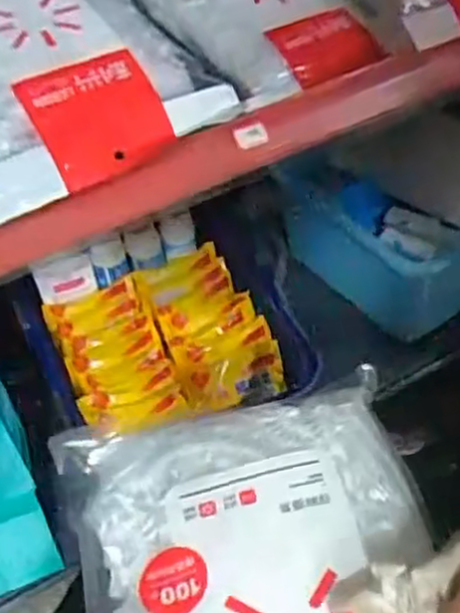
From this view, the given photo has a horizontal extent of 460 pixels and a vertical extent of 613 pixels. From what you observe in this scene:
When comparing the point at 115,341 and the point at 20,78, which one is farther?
the point at 115,341

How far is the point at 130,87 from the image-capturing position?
1.748 feet

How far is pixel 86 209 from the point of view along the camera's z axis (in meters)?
0.534

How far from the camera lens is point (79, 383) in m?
0.798

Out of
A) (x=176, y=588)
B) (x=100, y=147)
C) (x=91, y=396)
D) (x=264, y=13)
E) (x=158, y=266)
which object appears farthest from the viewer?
(x=158, y=266)

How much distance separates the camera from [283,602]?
315 mm

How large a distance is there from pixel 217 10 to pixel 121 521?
448 mm

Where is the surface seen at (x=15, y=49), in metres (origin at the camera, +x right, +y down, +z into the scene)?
(-0.144, -0.172, 0.543)

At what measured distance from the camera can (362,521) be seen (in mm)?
346

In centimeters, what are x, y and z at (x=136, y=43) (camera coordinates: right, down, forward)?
(-6.4, -18.2, 55.4)

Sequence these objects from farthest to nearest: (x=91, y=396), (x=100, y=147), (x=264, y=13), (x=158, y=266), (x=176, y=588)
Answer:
(x=158, y=266) > (x=91, y=396) > (x=264, y=13) > (x=100, y=147) > (x=176, y=588)

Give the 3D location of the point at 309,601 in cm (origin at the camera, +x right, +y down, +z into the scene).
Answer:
(3.5, 13.1, 31.4)

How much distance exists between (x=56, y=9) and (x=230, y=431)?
0.343 metres

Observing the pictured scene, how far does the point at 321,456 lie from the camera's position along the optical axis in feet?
1.219

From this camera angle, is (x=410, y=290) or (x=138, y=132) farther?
(x=410, y=290)

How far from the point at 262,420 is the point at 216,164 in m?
0.236

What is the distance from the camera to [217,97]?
551 millimetres

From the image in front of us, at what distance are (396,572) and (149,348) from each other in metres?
0.531

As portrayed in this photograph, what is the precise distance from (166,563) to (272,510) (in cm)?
5.6

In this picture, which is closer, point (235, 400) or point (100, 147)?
point (100, 147)

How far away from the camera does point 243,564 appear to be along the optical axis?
33.1cm

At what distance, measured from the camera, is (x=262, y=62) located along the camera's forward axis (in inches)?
23.87

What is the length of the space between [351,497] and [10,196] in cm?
29.4
